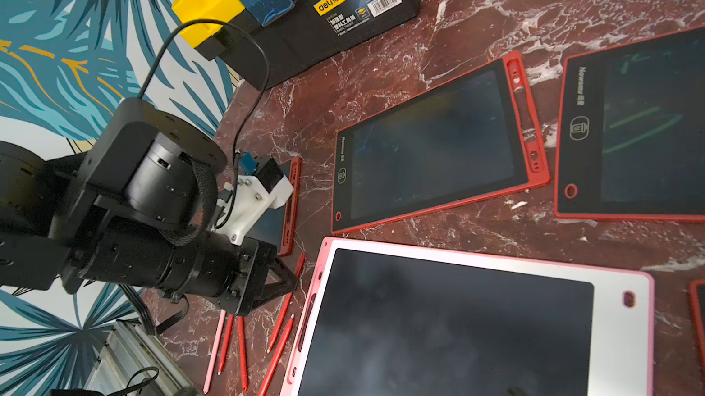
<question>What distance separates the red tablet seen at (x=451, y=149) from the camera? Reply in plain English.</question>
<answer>From where the picture was taken, the red tablet seen at (x=451, y=149) is about 0.309 metres away.</answer>
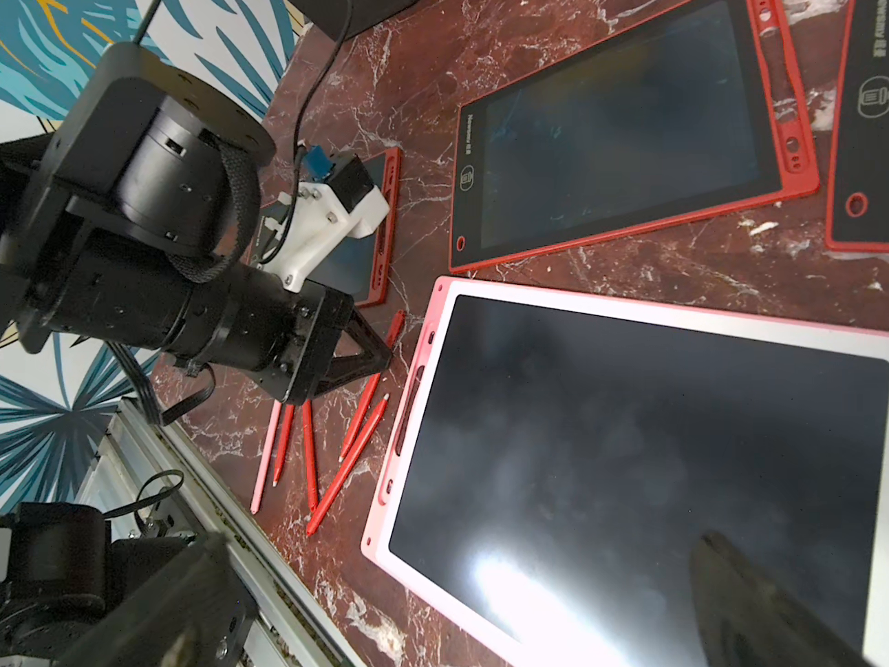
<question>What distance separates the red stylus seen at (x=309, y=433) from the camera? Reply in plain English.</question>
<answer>From where the picture was taken, the red stylus seen at (x=309, y=433) is about 0.385 metres away.</answer>
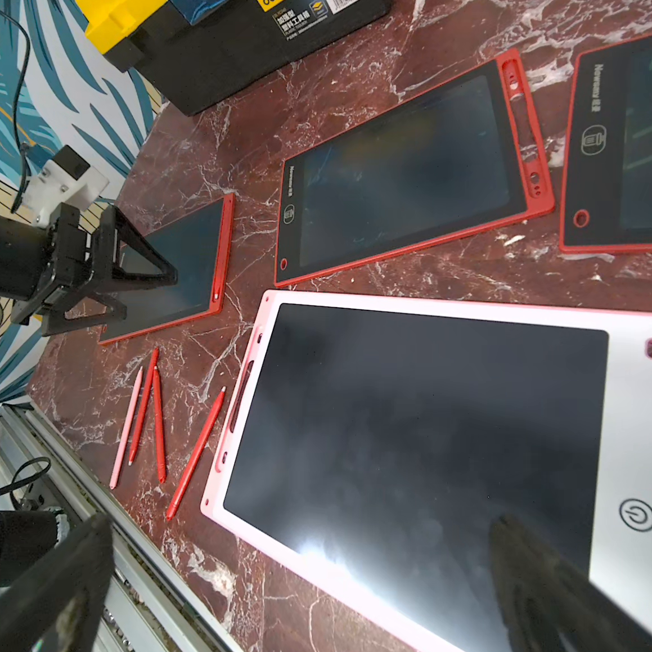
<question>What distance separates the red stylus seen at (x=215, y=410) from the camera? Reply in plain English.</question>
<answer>From where the picture was taken, the red stylus seen at (x=215, y=410) is about 0.346 metres away.</answer>
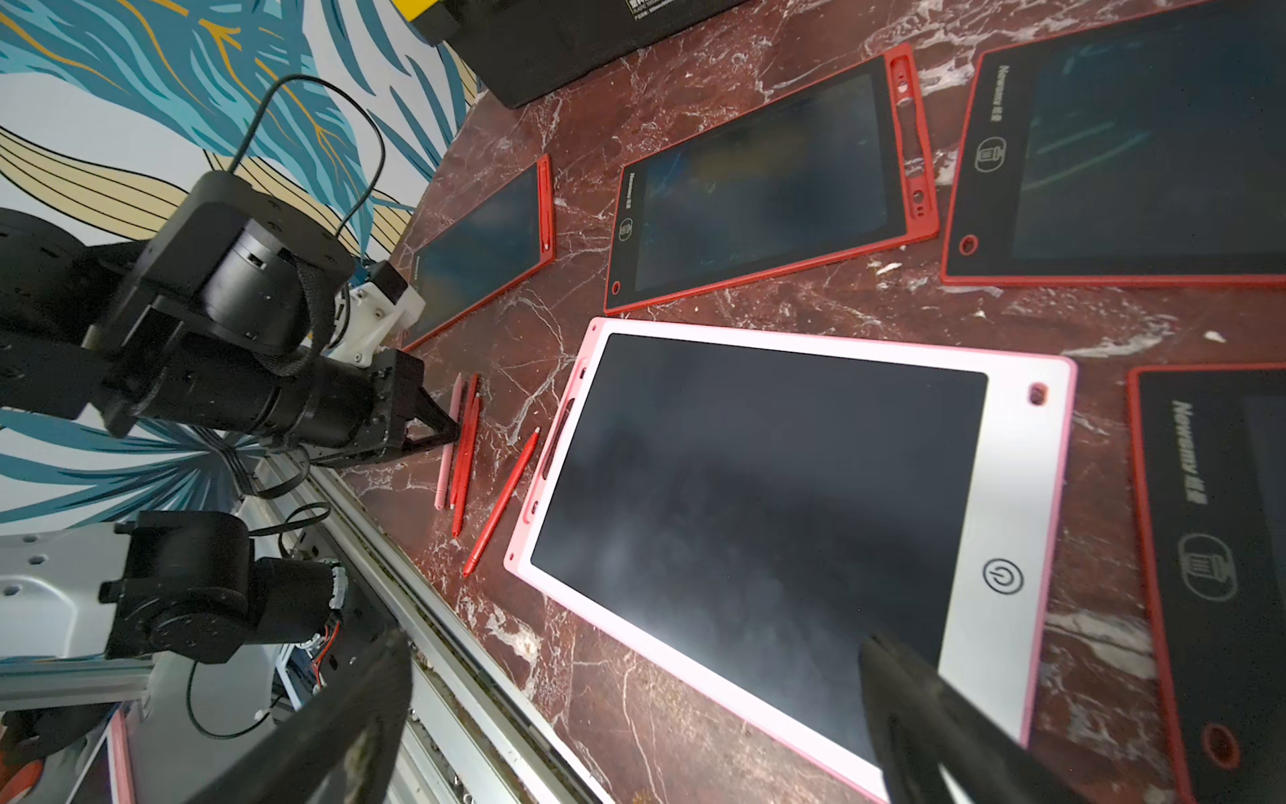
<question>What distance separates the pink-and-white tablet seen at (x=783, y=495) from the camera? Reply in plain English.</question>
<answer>From where the picture was taken, the pink-and-white tablet seen at (x=783, y=495) is about 0.241 metres away.</answer>
